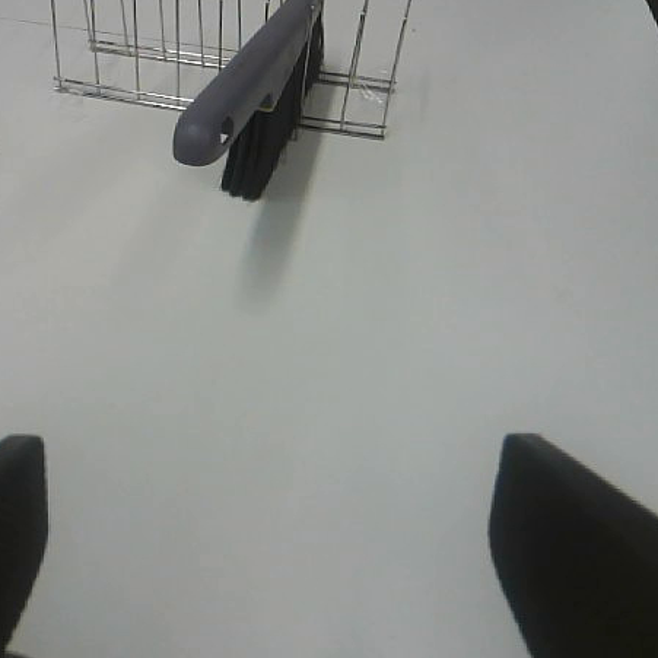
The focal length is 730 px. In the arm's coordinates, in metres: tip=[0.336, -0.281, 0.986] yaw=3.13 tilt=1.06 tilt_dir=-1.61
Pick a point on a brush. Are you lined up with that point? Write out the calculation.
Brush: pixel (248, 82)
Where the gripper would land if it went straight down: below the image
Error right in the image ≈ 0.000 m
Error up in the image ≈ 0.335 m
Image right, in the arm's axes = (cos(yaw), sin(yaw)) = (cos(3.13), sin(3.13)) = (-1.000, 0.012)
Image up, in the arm's axes = (-sin(yaw), cos(yaw)) = (-0.012, -1.000)
Move = error right × image right + error up × image up = 0.000 × (-1.000, 0.012) + 0.335 × (-0.012, -1.000) = (-0.004, -0.335) m
New position = tip + move = (0.336, -0.281) + (-0.004, -0.335) = (0.332, -0.616) m
Distance to move = √((-0.004)² + (-0.335)²) = 0.335 m
Lined up (within 0.02 m)? 0.335 ≥ 0.02, so no
